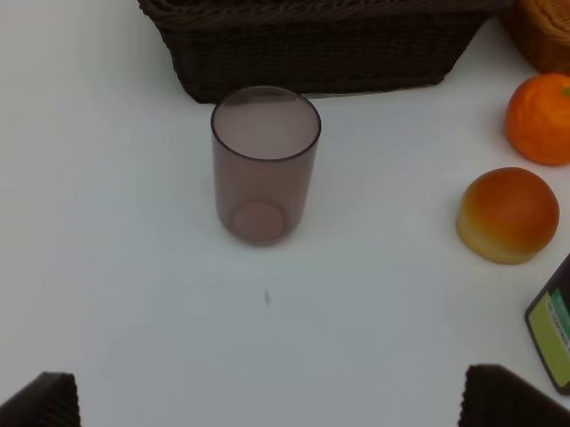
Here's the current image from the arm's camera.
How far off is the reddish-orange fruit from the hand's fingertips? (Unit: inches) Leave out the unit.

16.8

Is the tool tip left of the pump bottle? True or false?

true

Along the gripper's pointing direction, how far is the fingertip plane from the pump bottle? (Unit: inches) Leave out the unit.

8.3

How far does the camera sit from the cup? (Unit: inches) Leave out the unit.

13.8

